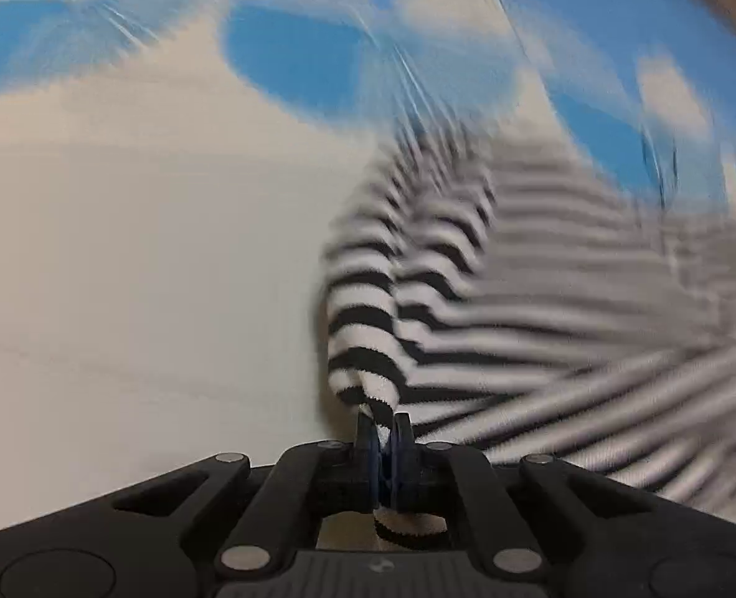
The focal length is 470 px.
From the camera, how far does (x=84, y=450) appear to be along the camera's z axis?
7.37 inches

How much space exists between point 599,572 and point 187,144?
298 mm

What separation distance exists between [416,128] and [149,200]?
7.36 inches

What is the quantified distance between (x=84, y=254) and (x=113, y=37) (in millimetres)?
212

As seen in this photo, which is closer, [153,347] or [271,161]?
[153,347]

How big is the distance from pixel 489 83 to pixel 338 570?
1.287 ft

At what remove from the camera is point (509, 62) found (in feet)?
1.256

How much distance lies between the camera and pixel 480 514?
6.9cm

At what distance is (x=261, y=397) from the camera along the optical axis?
0.219 metres

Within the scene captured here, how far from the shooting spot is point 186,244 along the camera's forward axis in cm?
24.2

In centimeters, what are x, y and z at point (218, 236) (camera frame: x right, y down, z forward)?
(-8.4, -3.5, 24.8)

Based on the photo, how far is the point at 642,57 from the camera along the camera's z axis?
0.477m

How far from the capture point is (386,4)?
0.381 m

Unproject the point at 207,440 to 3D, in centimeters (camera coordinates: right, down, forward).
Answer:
(-7.7, 6.7, 20.4)

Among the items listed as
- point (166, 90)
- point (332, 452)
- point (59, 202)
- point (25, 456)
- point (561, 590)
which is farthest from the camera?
point (166, 90)

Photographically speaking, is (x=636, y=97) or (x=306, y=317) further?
(x=636, y=97)

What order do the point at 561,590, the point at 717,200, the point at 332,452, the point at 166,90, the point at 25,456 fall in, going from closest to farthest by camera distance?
the point at 561,590
the point at 332,452
the point at 25,456
the point at 166,90
the point at 717,200

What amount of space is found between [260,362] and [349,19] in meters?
0.310

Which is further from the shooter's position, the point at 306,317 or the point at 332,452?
the point at 306,317

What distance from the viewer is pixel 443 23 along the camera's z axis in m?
0.386

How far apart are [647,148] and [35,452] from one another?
1.777 feet

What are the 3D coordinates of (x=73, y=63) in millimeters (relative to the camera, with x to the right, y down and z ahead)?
(-239, -190, 280)

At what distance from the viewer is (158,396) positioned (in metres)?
0.207
